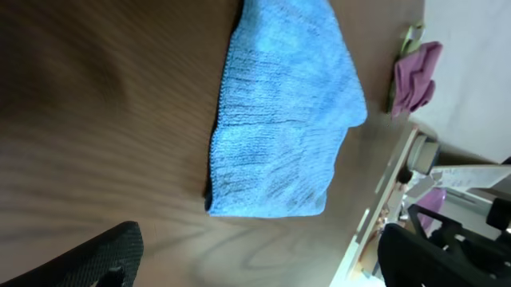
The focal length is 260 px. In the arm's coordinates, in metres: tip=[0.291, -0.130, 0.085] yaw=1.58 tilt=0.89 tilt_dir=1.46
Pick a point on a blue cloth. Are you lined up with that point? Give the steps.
Blue cloth: at (291, 104)
Going straight down, the gripper lands at: (121, 145)
Error right in the image ≈ 0.168 m
Error up in the image ≈ -0.027 m, ignoring height (the point only appears above the landing spot because of the viewpoint)
Image right, in the arm's axes = (cos(yaw), sin(yaw)) = (cos(1.58), sin(1.58)) = (-0.009, 1.000)
Image up, in the arm's axes = (-sin(yaw), cos(yaw)) = (-1.000, -0.009)
Move = error right × image right + error up × image up = 0.168 × (-0.009, 1.000) + (-0.027) × (-1.000, -0.009) = (0.025, 0.168) m
New position = tip + move = (0.291, -0.130) + (0.025, 0.168) = (0.316, 0.038) m
Length of the move = √(0.025² + 0.168²) = 0.170 m
Lined up (within 0.02 m)? 0.170 ≥ 0.02, so no
